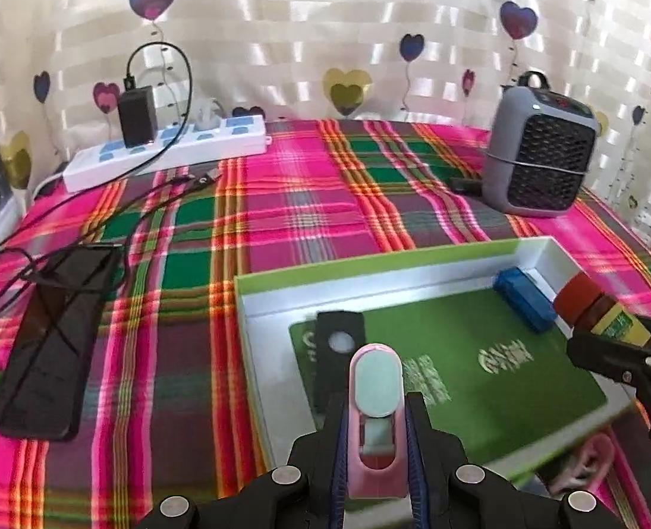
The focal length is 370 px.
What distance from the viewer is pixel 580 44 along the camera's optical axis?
0.392 metres

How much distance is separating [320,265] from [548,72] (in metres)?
0.527

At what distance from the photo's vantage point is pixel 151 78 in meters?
0.401

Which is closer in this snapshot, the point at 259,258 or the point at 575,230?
the point at 259,258

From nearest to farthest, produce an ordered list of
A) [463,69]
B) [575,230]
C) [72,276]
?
[72,276] < [575,230] < [463,69]

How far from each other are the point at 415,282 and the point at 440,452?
0.559ft

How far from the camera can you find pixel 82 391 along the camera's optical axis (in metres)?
0.177

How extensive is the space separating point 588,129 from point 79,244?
462mm

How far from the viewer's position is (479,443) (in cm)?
16.3

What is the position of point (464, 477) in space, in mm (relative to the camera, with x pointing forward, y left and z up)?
(67, -30, -47)

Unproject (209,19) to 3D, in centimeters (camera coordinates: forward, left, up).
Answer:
(36.5, 15.2, 30.5)

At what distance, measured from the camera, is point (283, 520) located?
62 mm

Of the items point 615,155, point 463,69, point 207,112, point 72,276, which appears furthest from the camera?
point 615,155

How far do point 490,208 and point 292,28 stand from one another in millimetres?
332

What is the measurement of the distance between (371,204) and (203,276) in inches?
6.29

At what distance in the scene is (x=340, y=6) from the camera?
1.278ft

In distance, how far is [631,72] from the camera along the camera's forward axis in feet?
1.426

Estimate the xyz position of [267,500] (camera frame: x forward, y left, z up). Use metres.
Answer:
(0.064, 0.014, -0.048)

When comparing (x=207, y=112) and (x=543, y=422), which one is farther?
(x=207, y=112)

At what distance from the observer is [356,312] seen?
0.201 metres

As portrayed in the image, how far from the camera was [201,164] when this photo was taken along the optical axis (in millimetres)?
389

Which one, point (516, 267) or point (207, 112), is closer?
point (516, 267)

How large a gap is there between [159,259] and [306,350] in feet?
0.466
